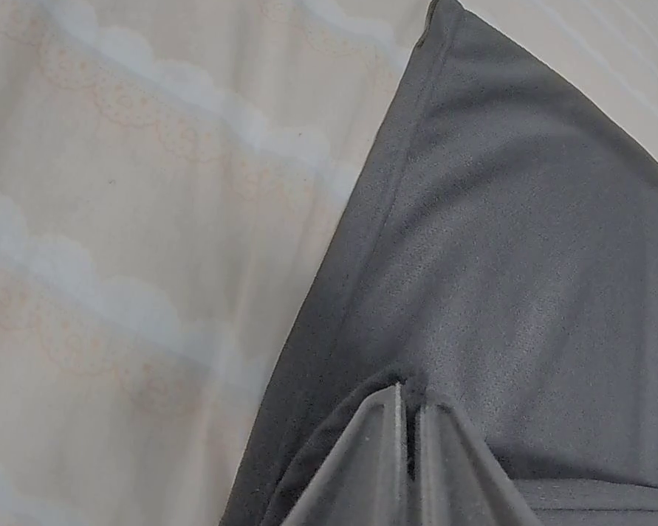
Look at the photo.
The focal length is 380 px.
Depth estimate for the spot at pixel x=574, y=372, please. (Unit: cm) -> ~16.8 cm
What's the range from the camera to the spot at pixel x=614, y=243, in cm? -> ~19.5 cm
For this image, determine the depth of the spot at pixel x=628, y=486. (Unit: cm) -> ~16.2 cm
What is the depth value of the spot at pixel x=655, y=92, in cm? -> ~27.0 cm
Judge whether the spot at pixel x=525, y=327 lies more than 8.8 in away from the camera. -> no
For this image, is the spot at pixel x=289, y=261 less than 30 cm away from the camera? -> yes
